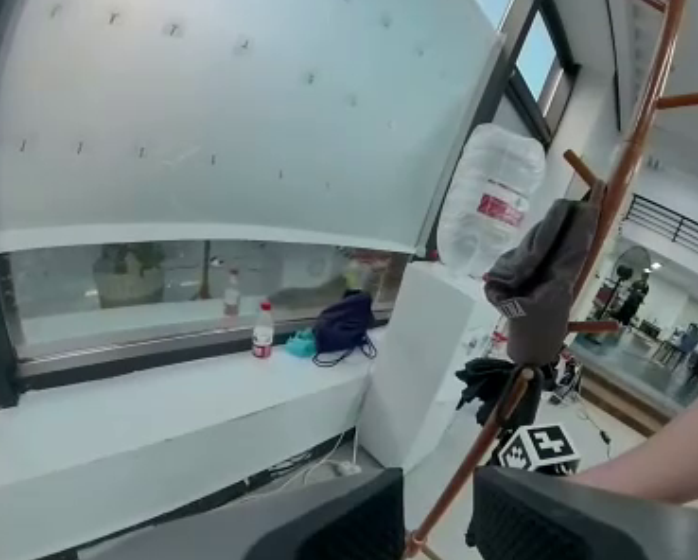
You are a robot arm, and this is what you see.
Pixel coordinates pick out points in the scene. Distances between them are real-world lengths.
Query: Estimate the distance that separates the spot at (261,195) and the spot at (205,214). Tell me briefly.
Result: Straight-line distance, the spot at (261,195) to the spot at (205,214): 18.4cm.
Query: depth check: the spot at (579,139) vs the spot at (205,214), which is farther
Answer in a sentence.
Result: Of the spot at (579,139) and the spot at (205,214), the more remote from the camera is the spot at (579,139).
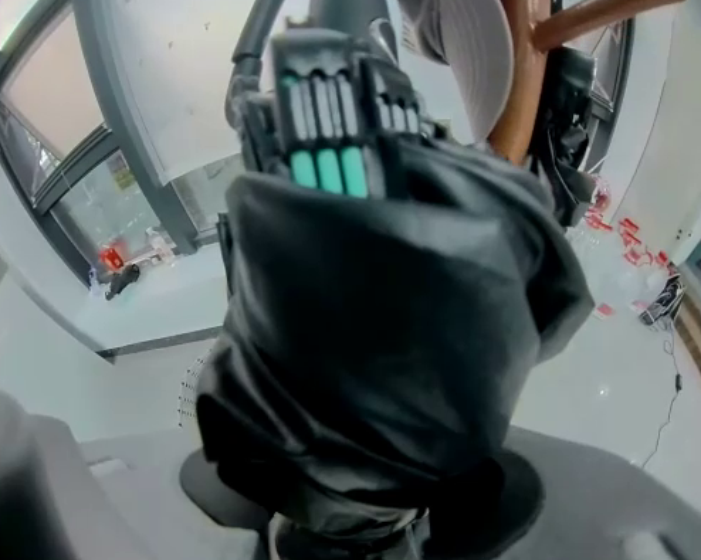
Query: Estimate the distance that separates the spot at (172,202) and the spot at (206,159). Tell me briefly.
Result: Straight-line distance, the spot at (172,202) to the spot at (206,159): 27.2cm.
